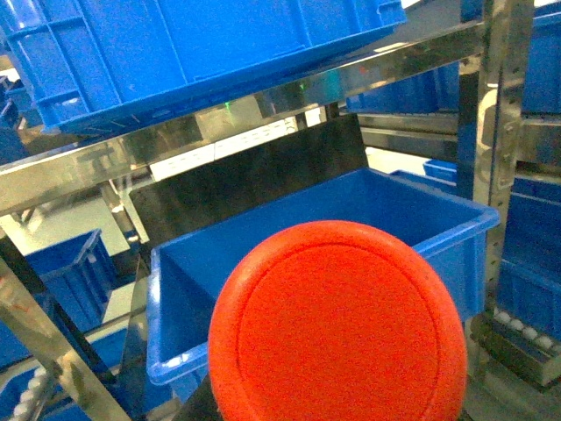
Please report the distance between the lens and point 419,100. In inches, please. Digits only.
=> 37.3
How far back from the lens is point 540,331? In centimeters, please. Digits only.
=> 83.8
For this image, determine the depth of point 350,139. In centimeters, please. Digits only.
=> 75.4
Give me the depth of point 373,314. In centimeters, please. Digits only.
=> 7.1
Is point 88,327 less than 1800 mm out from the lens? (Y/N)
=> Y
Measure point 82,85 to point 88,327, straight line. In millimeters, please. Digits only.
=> 730
